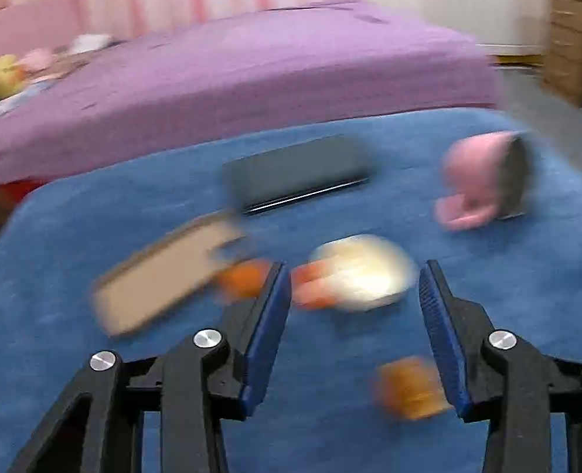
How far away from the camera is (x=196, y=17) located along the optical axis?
2.36 meters

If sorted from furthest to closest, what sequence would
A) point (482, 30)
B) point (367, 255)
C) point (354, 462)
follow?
point (482, 30) > point (367, 255) > point (354, 462)

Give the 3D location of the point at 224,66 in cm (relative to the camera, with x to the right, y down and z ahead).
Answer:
(-20.4, -47.0, 93.6)

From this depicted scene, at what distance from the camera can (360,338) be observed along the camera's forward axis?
238 millimetres

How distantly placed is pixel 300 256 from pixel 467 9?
2.53m

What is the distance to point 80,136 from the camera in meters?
0.91

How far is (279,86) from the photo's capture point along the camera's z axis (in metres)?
0.90

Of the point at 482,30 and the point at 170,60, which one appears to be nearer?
the point at 170,60

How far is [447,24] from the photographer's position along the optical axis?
1.99 metres

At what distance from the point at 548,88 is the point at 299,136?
2200mm

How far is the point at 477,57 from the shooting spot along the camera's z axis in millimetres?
875

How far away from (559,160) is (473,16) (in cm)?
233.2

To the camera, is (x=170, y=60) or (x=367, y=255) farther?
(x=170, y=60)

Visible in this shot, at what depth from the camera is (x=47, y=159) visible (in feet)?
3.08

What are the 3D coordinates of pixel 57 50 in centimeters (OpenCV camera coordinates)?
(-168.6, -115.8, 186.7)

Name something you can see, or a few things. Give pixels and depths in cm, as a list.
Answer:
- orange scrap [409, 390]: 18.3 cm

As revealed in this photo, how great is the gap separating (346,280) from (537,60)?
2973 mm

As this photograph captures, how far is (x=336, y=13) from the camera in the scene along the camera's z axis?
5.120 feet
